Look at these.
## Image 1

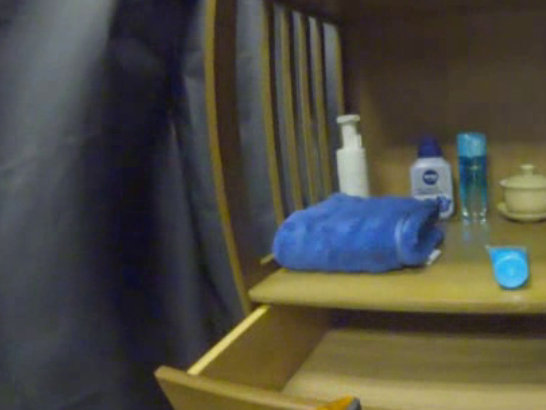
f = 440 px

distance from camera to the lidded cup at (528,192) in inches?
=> 19.7 in
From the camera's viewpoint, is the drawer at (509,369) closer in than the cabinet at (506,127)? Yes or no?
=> yes
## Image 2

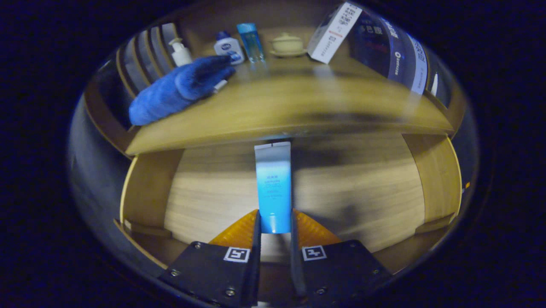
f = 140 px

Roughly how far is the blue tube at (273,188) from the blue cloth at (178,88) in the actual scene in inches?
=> 6.7 in
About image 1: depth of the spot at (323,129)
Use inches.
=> 24.5 in
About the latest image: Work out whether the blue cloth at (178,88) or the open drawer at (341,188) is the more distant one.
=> the open drawer
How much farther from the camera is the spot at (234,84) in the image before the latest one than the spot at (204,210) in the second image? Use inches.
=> 9.6 in
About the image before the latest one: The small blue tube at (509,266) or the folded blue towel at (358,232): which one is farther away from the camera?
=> the folded blue towel
